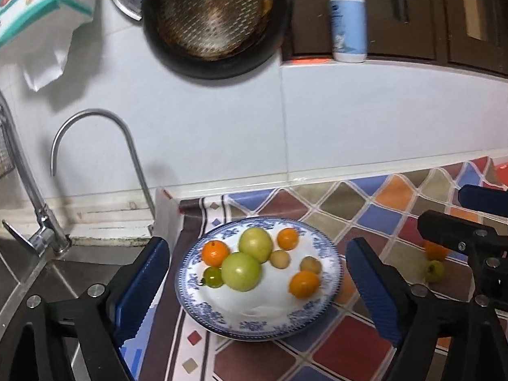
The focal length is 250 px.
- Is it false that the blue-and-white plate located at (263, 313) is smaller than the green tomato located at (241, 271) in real life?
= yes
- Is it a mistake to try to cover the green tomato located at (241, 271) with a cloth cut exactly to the outline of the blue-and-white plate located at (263, 313)?
= no
